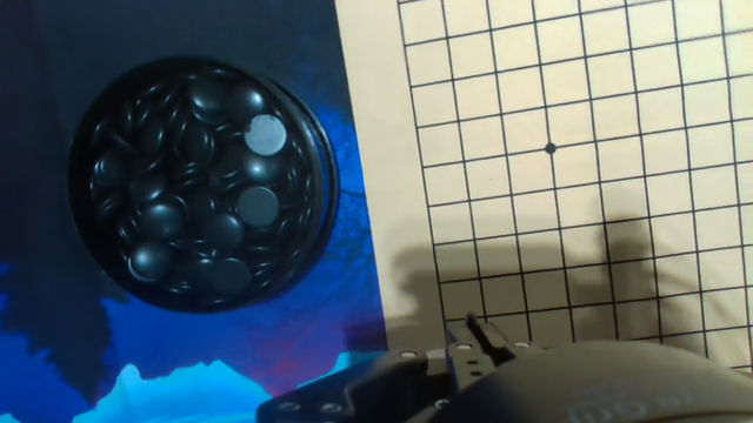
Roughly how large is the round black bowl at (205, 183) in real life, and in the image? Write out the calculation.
Real span ≈ 13.6 cm
Edges: (68, 185), (338, 185)
Apparent span = 338 - 68 = 270 px
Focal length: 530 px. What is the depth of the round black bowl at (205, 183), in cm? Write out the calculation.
Distance from the camera = focal length × real span / apparent span = 530 × 13.6 / 270 = 26.7 cm
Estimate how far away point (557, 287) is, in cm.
30.2
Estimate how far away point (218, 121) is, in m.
0.269
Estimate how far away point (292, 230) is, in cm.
26.6
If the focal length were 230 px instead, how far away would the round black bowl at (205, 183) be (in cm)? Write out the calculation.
Distance from the camera = focal length × real span / apparent span = 230 × 13.6 / 270 = 11.6 cm
